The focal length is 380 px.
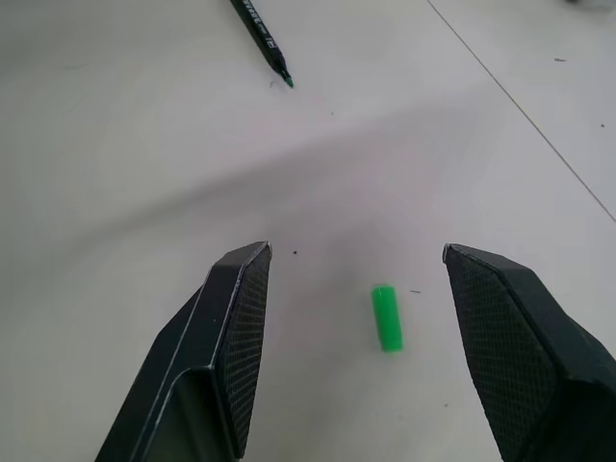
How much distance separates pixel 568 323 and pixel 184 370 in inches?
2.50

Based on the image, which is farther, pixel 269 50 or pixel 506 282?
pixel 269 50

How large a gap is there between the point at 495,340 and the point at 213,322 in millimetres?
54

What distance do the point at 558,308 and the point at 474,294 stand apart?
20mm

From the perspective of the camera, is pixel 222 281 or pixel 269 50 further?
pixel 269 50

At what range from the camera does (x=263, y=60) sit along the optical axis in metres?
0.259

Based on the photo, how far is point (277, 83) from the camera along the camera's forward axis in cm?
25.4

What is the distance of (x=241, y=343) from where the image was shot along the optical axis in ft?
0.234

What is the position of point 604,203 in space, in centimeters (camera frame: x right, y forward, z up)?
(20.4, 25.4, 1.8)

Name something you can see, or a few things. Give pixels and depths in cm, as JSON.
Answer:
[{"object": "cap", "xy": [387, 316], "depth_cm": 17.4}]

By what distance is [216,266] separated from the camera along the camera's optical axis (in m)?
0.077

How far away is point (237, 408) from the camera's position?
67 millimetres

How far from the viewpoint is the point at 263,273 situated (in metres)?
0.093

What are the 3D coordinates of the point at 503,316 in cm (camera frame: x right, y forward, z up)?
(3.8, 7.1, -1.6)

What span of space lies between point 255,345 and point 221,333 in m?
0.019

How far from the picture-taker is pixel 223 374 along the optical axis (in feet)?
0.201

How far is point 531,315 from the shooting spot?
6.4 centimetres
